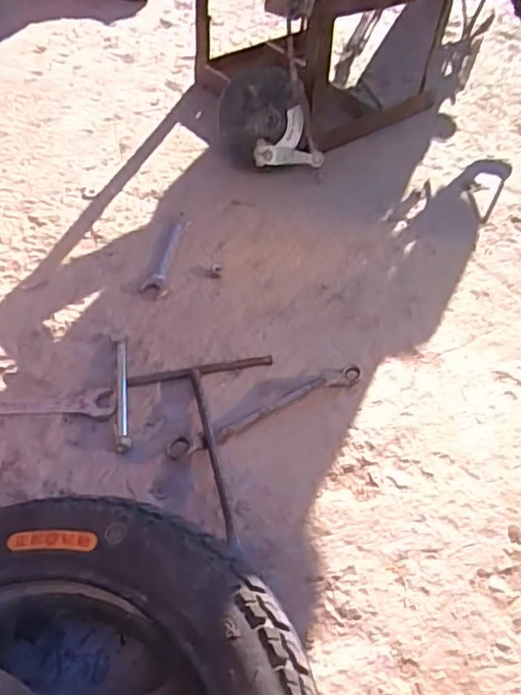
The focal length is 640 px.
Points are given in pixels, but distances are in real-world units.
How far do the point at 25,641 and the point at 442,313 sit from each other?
559 mm

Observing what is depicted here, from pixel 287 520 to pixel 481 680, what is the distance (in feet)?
0.670

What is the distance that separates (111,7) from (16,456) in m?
0.952

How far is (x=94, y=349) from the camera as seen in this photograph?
699mm

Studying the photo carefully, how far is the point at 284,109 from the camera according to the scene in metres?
0.883

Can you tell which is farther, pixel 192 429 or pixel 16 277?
pixel 16 277

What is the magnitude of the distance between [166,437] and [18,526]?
0.612 ft

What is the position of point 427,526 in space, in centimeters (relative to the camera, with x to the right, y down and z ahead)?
(15.3, 16.4, 57.5)

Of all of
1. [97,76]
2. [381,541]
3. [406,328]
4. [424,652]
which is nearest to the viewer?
[424,652]

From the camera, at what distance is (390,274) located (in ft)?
2.649

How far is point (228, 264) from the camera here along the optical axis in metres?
0.802

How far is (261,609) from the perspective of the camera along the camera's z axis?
0.406 m

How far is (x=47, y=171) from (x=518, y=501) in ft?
2.383

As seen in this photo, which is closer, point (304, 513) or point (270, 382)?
point (304, 513)

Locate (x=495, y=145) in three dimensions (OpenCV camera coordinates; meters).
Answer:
(0.354, -0.300, 1.006)

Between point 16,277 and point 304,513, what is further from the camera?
point 16,277

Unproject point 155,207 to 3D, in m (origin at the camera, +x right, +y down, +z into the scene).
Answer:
(-0.137, -0.181, 0.866)

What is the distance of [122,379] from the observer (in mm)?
672

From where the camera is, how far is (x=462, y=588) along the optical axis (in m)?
0.537

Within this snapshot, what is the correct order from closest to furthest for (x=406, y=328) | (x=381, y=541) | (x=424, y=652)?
(x=424, y=652), (x=381, y=541), (x=406, y=328)

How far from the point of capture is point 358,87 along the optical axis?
1069mm

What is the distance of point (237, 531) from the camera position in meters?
0.567

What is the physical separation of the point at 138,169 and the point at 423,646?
2.297 ft
